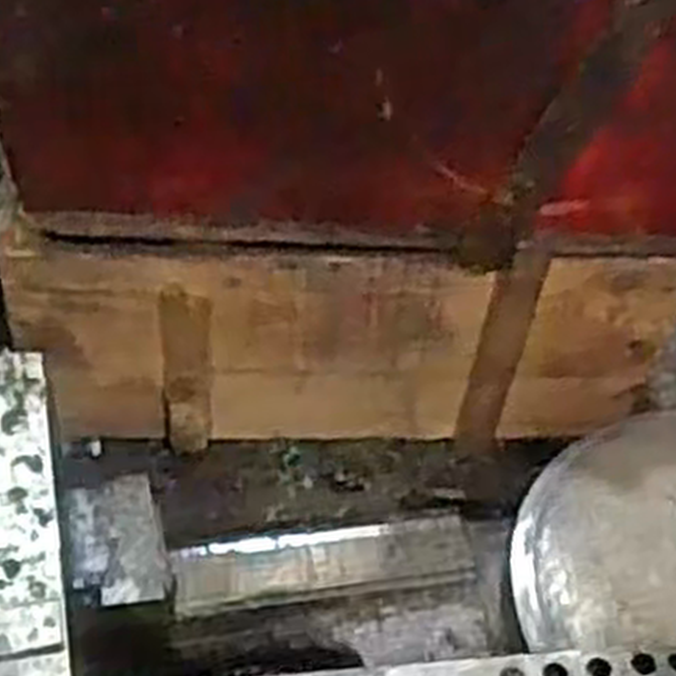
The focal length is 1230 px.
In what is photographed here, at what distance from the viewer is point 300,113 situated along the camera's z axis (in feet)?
1.835

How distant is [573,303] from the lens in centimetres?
65.1

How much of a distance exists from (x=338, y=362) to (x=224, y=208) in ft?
0.408

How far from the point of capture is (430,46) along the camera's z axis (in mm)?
530

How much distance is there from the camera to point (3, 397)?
19.57 inches

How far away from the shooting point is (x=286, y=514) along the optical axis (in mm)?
708

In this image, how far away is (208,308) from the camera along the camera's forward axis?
2.085 ft

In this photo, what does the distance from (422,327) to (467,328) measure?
0.025 meters

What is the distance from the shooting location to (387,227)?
2.000ft

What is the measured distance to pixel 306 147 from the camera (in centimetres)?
57.3

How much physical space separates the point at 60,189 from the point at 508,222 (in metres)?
0.211

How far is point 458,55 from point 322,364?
208 mm

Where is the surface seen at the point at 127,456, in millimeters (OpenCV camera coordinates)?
(-127, 72, 737)

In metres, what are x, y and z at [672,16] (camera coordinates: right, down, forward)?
(0.136, -0.131, 0.520)

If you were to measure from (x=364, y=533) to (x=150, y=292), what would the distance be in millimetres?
171

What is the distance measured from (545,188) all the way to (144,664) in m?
0.296

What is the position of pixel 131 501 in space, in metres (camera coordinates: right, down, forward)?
(-0.092, 0.073, 0.542)

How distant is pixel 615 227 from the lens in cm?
61.5
